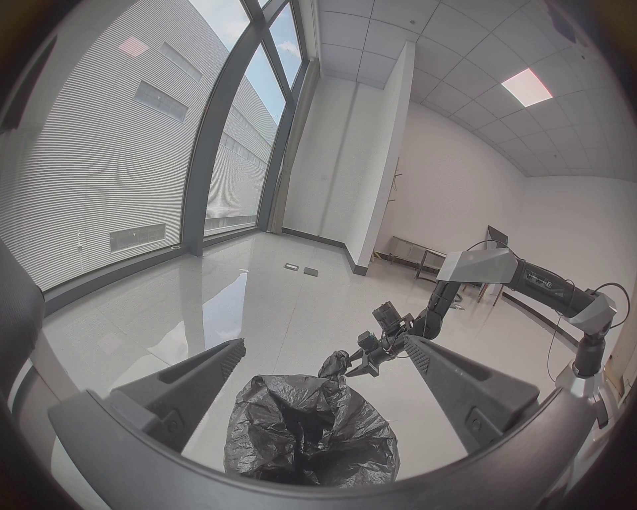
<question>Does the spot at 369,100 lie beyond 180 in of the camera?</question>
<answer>nope</answer>
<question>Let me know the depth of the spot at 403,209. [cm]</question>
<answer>257.4 cm</answer>
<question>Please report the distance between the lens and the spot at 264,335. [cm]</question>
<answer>62.8 cm</answer>
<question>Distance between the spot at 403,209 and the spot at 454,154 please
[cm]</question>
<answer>150.7 cm</answer>
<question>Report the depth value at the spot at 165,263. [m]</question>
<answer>0.849 m</answer>
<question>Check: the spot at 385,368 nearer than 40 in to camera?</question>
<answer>yep</answer>
